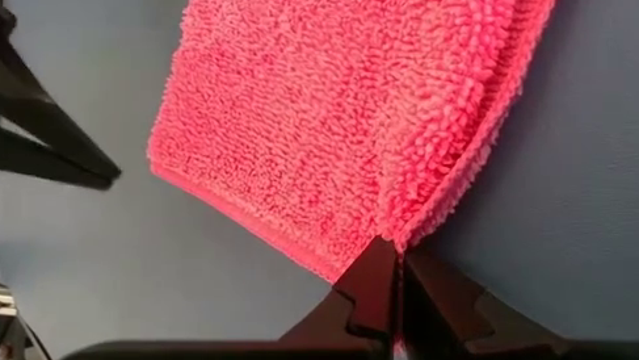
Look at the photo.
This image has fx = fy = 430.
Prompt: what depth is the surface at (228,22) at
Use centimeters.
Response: 16.2 cm.

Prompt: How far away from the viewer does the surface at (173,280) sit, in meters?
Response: 0.203 m.

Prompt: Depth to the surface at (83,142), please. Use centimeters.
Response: 16.5 cm.

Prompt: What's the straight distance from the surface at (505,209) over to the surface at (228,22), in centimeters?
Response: 12.0 cm.

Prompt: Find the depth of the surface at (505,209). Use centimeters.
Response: 9.7 cm.

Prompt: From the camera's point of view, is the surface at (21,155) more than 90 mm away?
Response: Yes.

